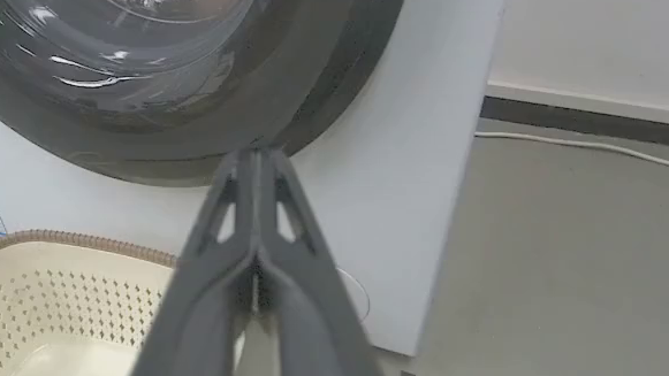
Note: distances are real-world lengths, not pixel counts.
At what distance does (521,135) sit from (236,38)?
715 mm

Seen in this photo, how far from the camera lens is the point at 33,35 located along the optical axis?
0.479 m

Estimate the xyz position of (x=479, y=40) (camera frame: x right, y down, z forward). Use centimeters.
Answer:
(9.7, -10.1, 39.6)

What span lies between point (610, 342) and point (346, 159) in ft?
1.401

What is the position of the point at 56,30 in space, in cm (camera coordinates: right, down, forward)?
(-26.2, -14.9, 49.2)

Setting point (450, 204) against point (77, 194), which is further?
point (77, 194)

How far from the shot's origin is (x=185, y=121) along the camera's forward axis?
451 millimetres

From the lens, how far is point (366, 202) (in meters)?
0.514

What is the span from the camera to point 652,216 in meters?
0.885

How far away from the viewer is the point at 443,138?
453mm

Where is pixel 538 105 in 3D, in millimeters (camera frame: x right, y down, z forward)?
(340, -143, 1011)

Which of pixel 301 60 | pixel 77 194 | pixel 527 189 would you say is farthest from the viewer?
pixel 527 189

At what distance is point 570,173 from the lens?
94.9cm

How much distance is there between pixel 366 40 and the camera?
1.193ft

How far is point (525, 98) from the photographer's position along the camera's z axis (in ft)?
3.306

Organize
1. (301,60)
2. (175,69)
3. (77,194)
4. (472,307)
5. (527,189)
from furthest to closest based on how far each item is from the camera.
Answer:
(527,189) → (472,307) → (77,194) → (175,69) → (301,60)

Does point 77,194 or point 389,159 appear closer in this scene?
point 389,159

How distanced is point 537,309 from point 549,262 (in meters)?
0.087

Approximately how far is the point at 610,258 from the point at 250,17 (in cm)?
63.0

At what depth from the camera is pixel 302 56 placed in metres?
0.388

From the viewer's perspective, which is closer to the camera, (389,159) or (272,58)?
(272,58)

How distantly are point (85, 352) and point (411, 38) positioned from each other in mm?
500

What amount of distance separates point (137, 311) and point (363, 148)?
0.312m
